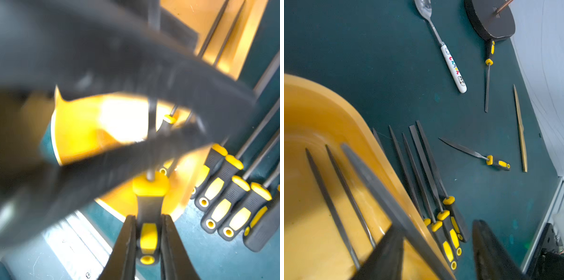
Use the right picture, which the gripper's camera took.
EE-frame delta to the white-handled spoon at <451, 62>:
right 1.8 cm, up 7.5 cm and forward 23.5 cm
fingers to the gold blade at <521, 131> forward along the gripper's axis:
30.1 cm
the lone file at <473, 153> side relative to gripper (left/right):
right
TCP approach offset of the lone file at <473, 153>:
17.4 cm
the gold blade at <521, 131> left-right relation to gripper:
right
